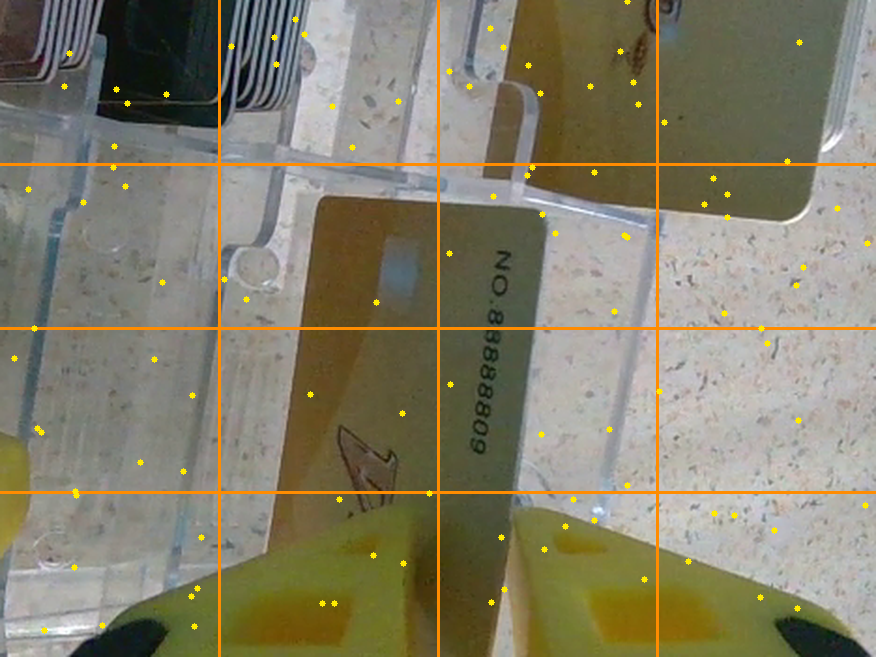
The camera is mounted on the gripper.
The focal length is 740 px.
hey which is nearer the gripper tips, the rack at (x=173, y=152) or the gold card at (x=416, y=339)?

When the rack at (x=173, y=152) and the gold card at (x=416, y=339) are compared by distance to the fingertips, the closer is the gold card.

